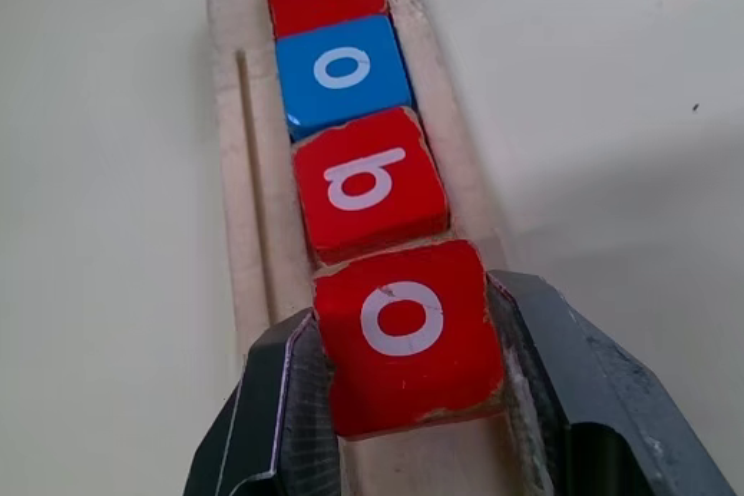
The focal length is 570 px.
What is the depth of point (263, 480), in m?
0.062
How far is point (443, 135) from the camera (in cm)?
13.1
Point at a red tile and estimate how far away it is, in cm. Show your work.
Position in the image: (409, 334)
Edges: (389, 252), (423, 421)
Apparent span = sqrt((423 - 389)**2 + (421 - 252)**2) = 172 px
Real span ~ 2.9 cm
Distance = focal length * real span / apparent span = 570 * 2.9 / 172 = 9.6 cm
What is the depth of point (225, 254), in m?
0.127
